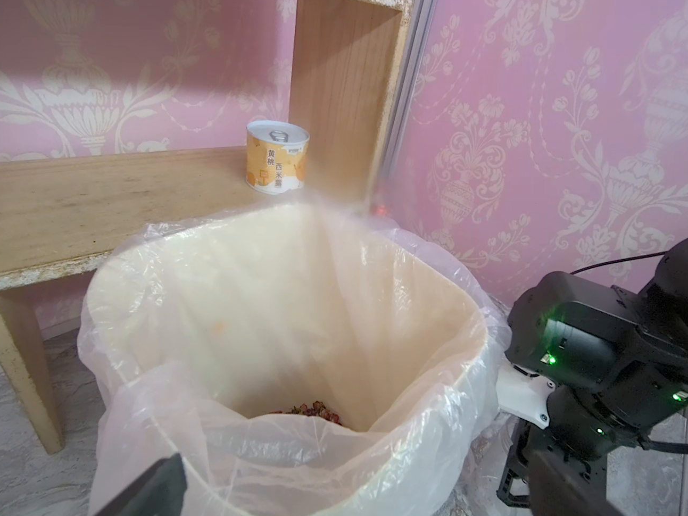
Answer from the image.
The forward distance from the fingertips along the approach axis to the bin at (x=268, y=298) is 23.1 cm.
The left-right offset of the bin at (x=268, y=298) with respect to the end effector is 8.3 cm left.
